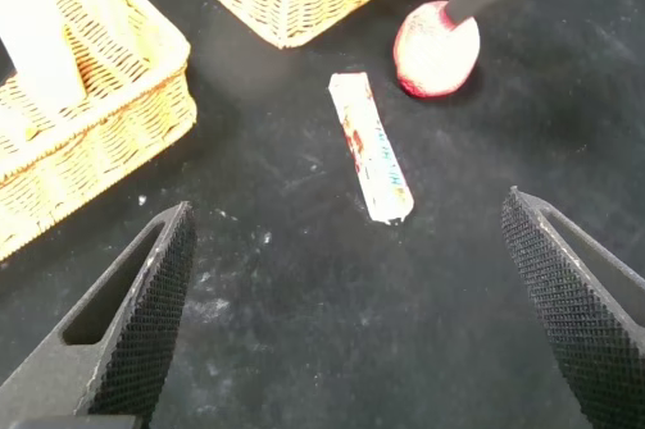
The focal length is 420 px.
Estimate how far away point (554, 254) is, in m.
0.094
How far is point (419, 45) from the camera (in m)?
0.317
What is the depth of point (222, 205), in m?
0.296
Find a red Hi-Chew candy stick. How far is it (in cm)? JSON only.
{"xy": [371, 141], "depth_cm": 31.1}
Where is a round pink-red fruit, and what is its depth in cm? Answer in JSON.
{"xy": [437, 49], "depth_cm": 31.6}
